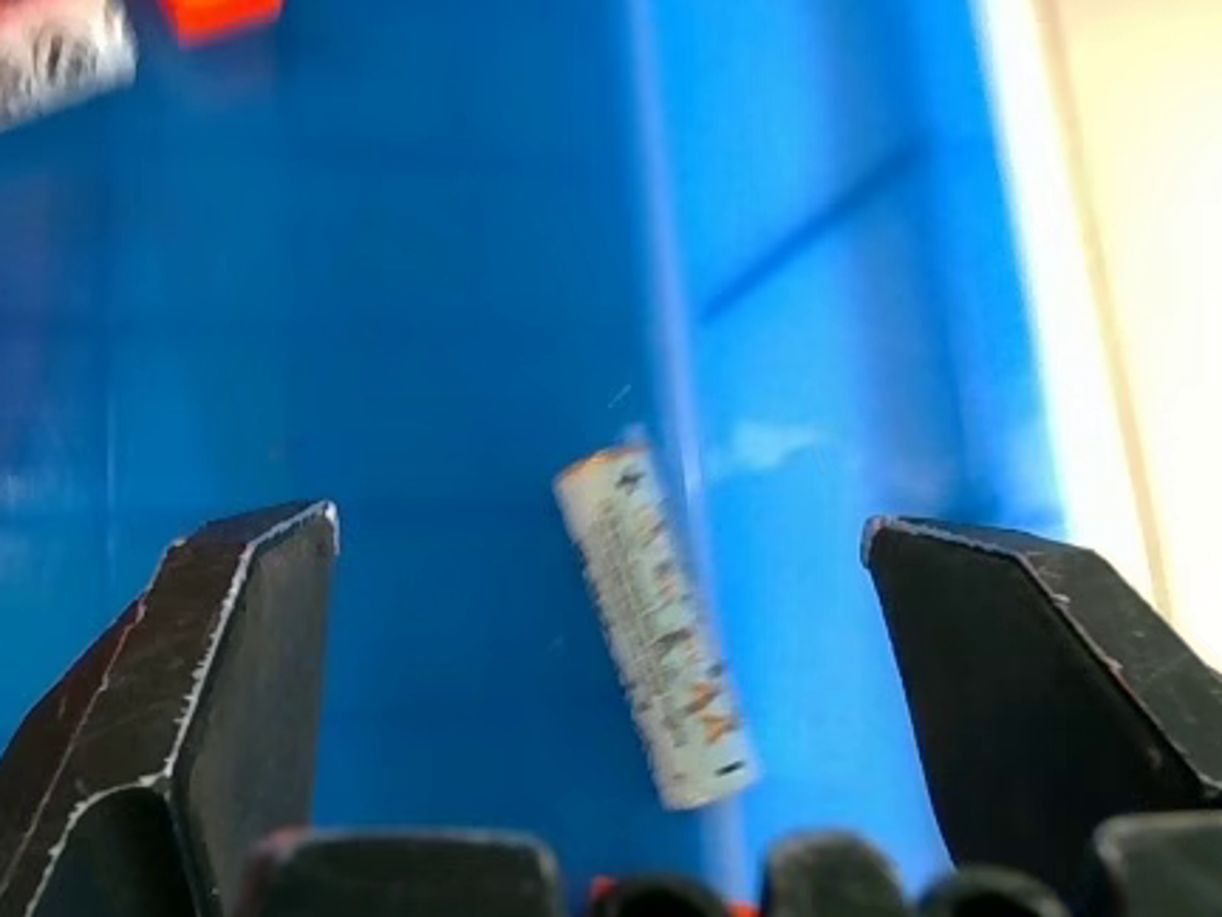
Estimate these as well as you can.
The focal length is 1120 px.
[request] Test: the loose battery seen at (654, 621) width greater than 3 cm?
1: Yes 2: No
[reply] 2
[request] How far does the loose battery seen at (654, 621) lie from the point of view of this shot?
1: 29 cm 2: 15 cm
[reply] 2
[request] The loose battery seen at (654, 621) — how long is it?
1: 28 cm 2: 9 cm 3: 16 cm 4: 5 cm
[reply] 4
